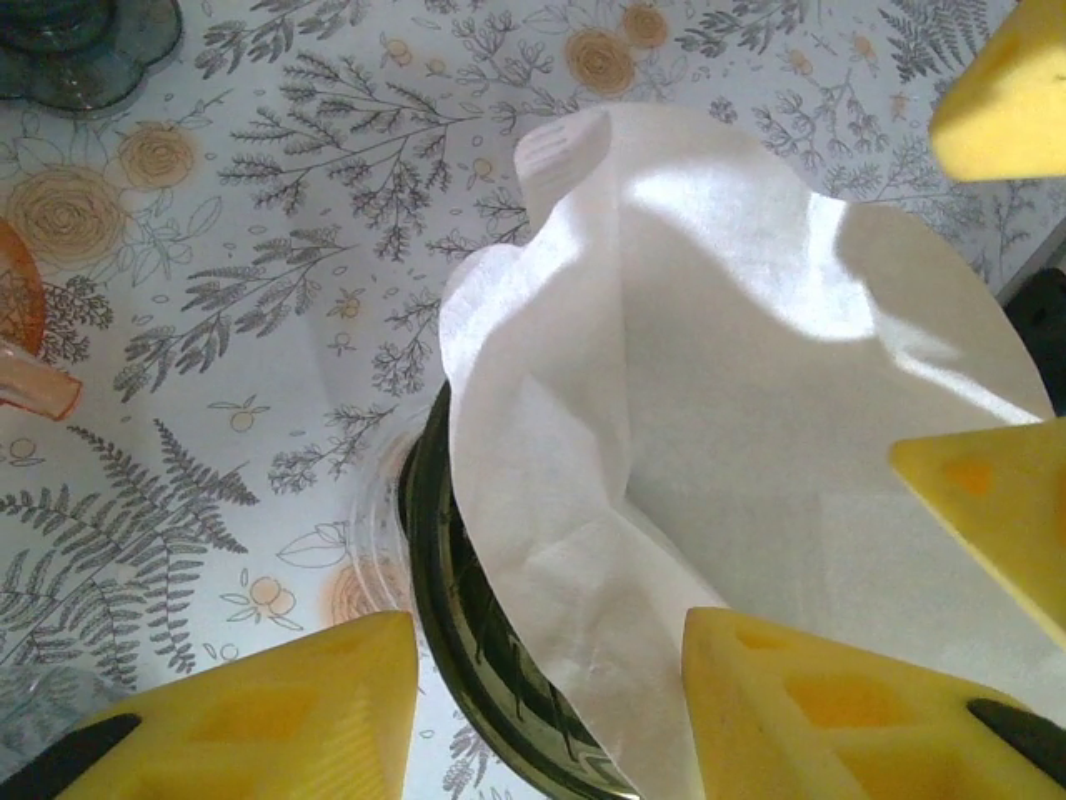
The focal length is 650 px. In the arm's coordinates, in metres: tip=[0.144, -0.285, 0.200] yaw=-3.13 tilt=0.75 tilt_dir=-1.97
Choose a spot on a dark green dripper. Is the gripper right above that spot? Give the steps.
Dark green dripper: at (483, 650)
Going straight down, the gripper lands at: (548, 637)
Offset right in the image: about -0.004 m
Offset up in the image: about -0.005 m
Image right, in the arm's axes = (cos(yaw), sin(yaw)) = (cos(-3.13), sin(-3.13)) = (-1.000, -0.012)
Image up, in the arm's axes = (-sin(yaw), cos(yaw)) = (0.012, -1.000)
Move = offset right * image right + offset up * image up = -0.004 * (-1.000, -0.012) + (-0.005) * (0.012, -1.000) = (0.004, 0.005) m
New position = tip + move = (0.144, -0.285) + (0.004, 0.005) = (0.148, -0.280) m
Length of the move = sqrt(0.004^2 + 0.005^2) = 0.006 m
Lined up (within 0.02 m)? 0.006 < 0.02, so yes
